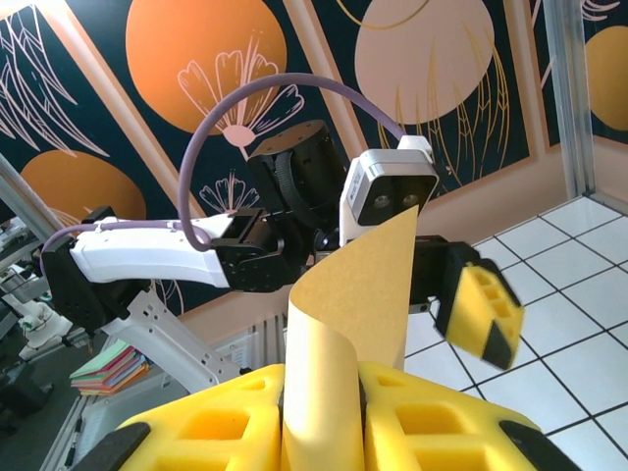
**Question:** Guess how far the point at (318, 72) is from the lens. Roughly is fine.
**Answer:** It's about 69 centimetres away.

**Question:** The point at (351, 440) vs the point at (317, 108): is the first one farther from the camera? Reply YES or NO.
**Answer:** NO

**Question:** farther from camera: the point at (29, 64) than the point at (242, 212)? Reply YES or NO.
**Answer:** YES

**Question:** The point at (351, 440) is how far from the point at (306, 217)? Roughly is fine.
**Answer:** Around 25 centimetres, point to point.

